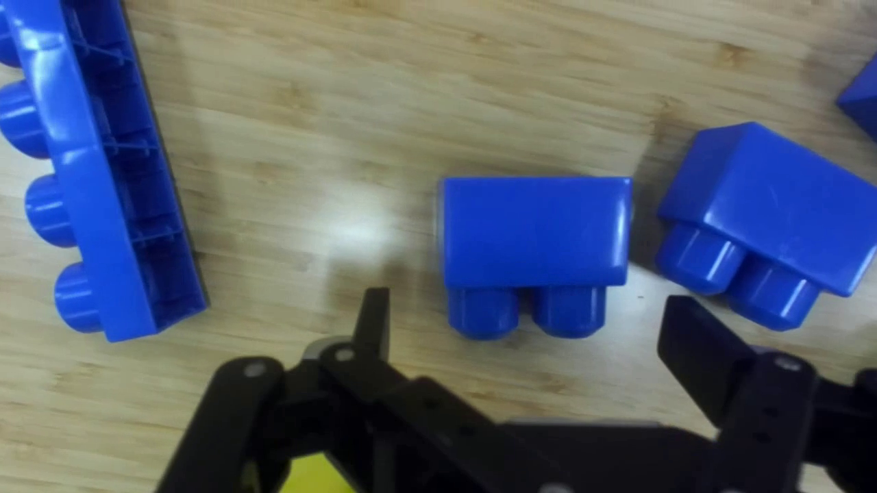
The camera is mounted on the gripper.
**If the long blue brick located at (x=96, y=171) and the small blue block located at (x=536, y=235) traded places, would the small blue block located at (x=536, y=235) end up to the left or right of the long blue brick located at (x=96, y=171)?**
left

**Leave the rightmost of the two items and take the other. Which one gets taken, the small blue block located at (x=536, y=235) or the long blue brick located at (x=96, y=171)?**
the long blue brick

